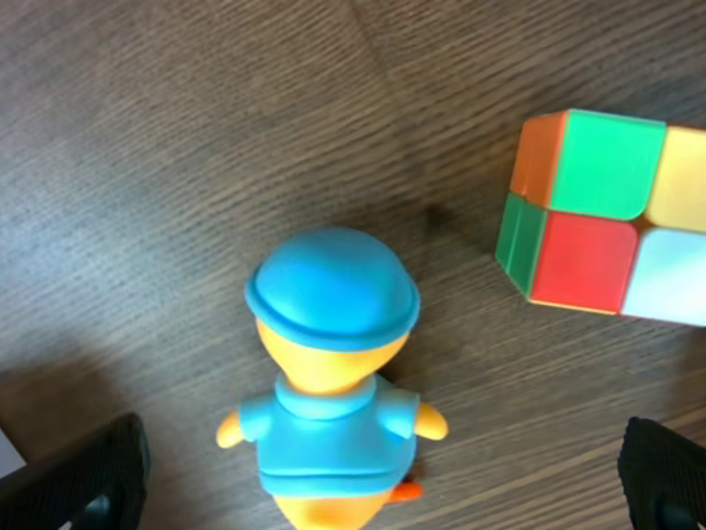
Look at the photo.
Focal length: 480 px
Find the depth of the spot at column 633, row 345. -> 7 in
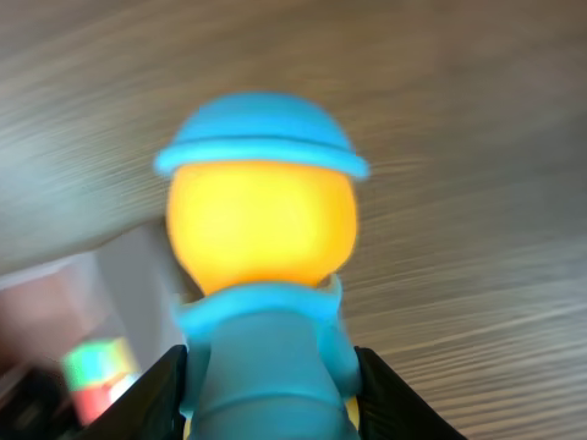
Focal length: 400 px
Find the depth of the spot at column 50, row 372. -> 12 in
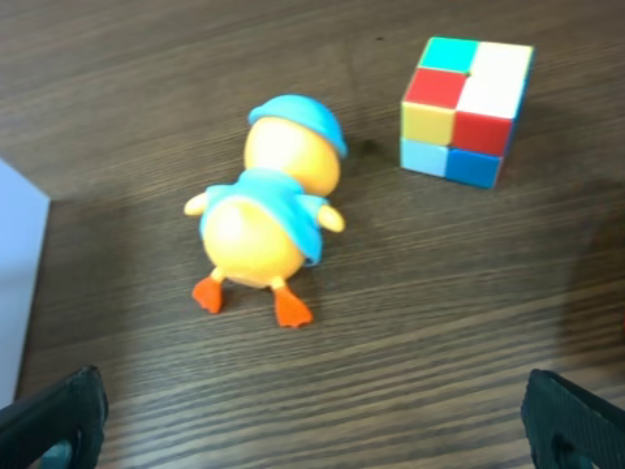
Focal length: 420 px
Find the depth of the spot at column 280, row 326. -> 8 in
